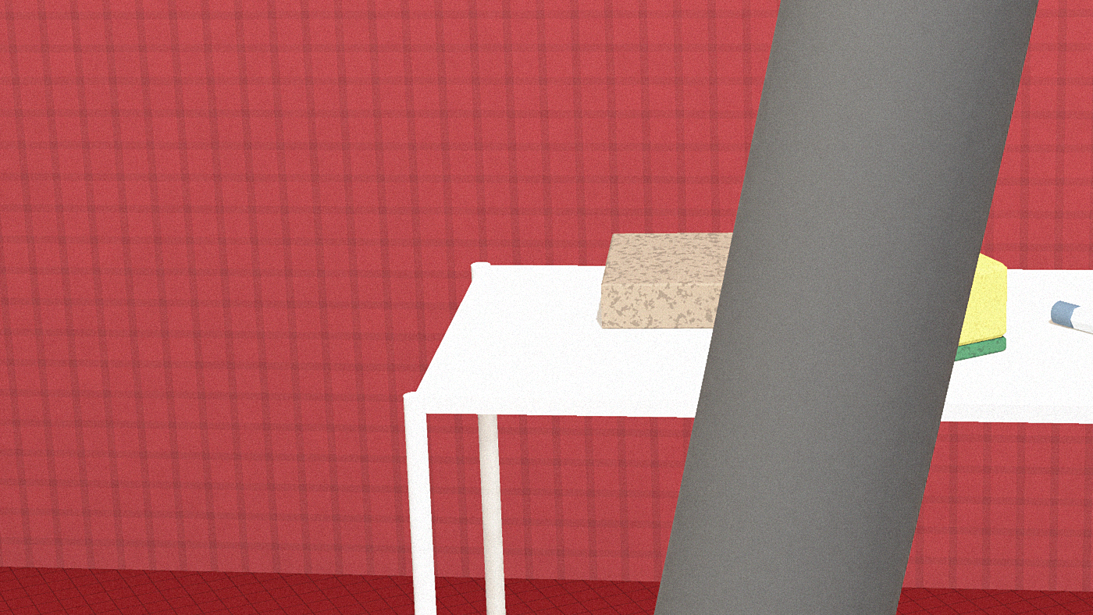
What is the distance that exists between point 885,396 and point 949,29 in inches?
2.72

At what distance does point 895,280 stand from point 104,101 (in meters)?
2.879

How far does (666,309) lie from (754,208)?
744 mm

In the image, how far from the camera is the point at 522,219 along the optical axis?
11.027 feet

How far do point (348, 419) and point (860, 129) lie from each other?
9.600 feet

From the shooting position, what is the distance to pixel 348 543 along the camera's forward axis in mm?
3512

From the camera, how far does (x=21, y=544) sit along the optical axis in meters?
3.569

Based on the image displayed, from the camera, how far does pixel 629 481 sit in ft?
11.291

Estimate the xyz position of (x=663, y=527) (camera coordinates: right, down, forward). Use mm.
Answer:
(129, 241, 3453)

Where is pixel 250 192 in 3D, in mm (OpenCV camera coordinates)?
(-318, -124, 3394)

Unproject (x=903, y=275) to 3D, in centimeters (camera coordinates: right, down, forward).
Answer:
(6.4, -0.6, 56.3)

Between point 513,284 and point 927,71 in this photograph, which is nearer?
point 927,71

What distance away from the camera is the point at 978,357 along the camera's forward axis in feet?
4.175

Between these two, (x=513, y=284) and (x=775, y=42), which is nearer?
(x=775, y=42)

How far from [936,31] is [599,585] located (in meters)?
2.944

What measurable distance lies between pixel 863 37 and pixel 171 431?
2.990 m

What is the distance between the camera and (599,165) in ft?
10.925

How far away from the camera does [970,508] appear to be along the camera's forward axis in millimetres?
3397

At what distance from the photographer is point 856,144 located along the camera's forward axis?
0.555 metres

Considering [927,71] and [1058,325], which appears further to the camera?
[1058,325]

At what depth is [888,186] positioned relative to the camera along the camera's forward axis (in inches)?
21.93
